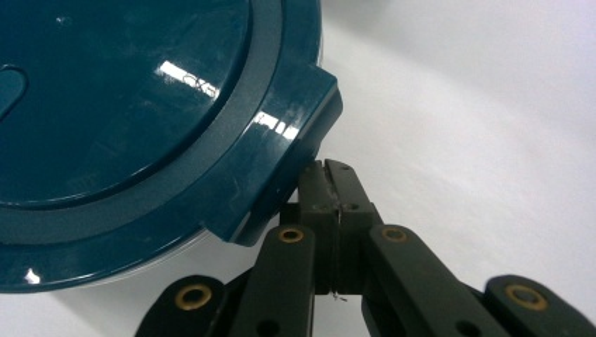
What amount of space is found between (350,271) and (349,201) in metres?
0.018

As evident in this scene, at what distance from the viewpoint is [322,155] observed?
14.9 cm

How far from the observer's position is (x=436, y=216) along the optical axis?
0.456 ft

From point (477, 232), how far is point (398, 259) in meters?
0.095

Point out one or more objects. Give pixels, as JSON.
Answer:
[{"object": "teal lid", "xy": [128, 106]}]

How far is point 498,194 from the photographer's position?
5.51 inches

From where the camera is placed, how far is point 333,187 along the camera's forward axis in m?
0.091

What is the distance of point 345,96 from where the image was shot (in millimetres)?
156

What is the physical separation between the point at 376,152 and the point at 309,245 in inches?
3.61

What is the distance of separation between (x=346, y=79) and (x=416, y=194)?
6.8 cm

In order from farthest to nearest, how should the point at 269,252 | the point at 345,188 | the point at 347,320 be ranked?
the point at 347,320
the point at 345,188
the point at 269,252

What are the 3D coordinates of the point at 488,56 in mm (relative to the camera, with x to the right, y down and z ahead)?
(99, -58, 157)

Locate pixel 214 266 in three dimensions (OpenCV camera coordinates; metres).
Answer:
(-0.035, 0.041, 0.127)

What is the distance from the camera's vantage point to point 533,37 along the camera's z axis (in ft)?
0.520

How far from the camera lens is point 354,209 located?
0.077 metres

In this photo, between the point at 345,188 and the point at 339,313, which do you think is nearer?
the point at 345,188

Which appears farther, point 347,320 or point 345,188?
point 347,320

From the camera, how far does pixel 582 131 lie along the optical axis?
0.145 m
